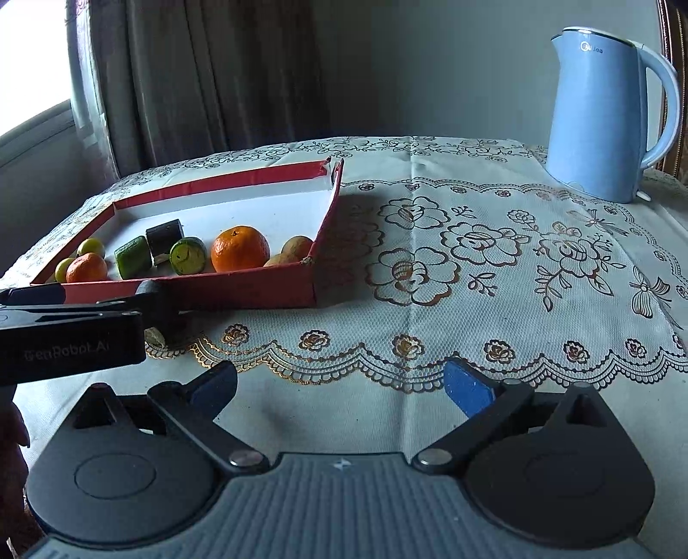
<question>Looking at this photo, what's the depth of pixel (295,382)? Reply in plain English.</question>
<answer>Around 16.0 cm.</answer>
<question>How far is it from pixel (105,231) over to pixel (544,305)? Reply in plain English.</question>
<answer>I'd say 48.0 cm.</answer>
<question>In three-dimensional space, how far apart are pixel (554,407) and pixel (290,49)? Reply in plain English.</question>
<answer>I get 132.1 cm.</answer>
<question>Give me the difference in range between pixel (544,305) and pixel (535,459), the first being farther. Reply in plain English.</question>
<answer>Pixel (544,305) sits 13.3 cm further back.</answer>
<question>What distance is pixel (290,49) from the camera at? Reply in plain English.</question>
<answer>Roughly 97.2 cm.</answer>
